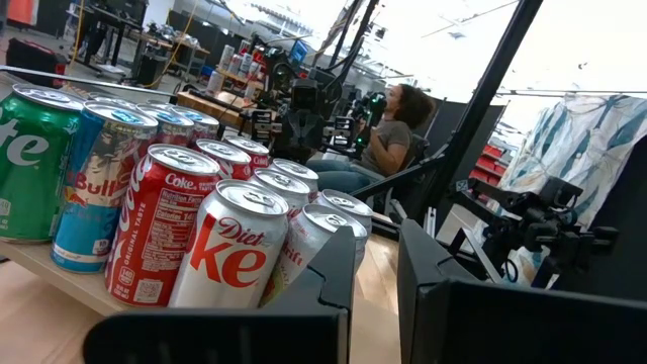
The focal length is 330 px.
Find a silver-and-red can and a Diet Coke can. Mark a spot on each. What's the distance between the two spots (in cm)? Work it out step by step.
Silver-and-red can: pixel (174, 177), depth ≈ 23.2 cm
Diet Coke can: pixel (281, 183), depth ≈ 30.4 cm
Difference across the image ≈ 6.7 cm
Depth difference = 30.4 - 23.2 = 7.2 cm
Straight-line distance = sqrt(difference across the image^2 + depth difference^2) = sqrt(6.7^2 + 7.2^2) = 9.8 cm
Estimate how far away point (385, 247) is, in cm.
74.7
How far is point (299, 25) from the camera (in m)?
4.788
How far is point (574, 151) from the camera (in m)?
2.111
